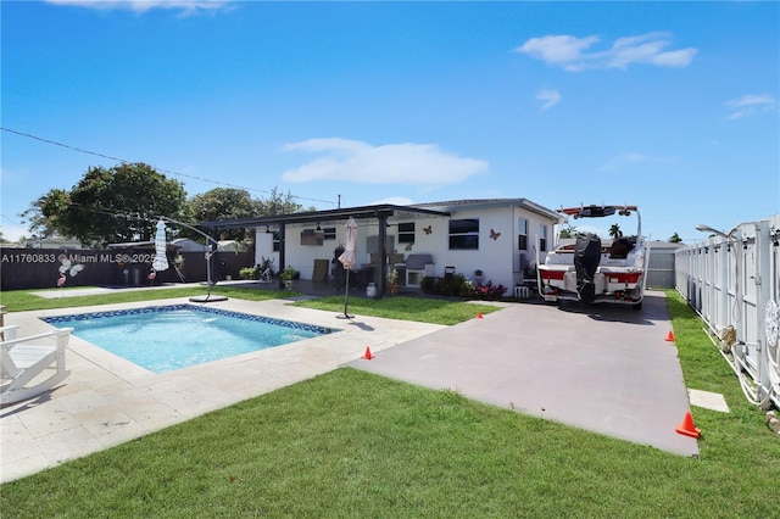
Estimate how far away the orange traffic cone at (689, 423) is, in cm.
296.9
